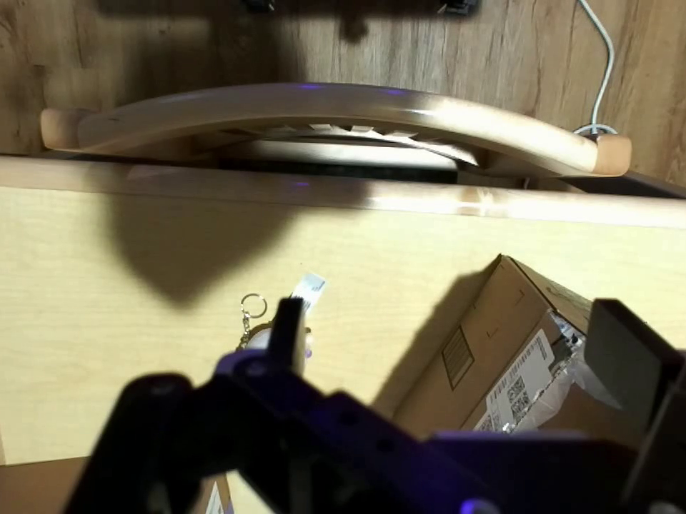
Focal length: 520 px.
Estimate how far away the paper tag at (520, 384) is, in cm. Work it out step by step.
Real size ≈ 7.1 cm
Edge pixels: (492, 420), (550, 348)
Size in pixels = sqrt((550 - 492)^2 + (420 - 348)^2) = 92 px
Distance from the camera = focal length * real size / size in pixels = 520 * 7.1 / 92 = 40.1 cm
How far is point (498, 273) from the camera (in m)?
0.53
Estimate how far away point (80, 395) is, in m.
0.60
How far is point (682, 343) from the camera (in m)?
0.58
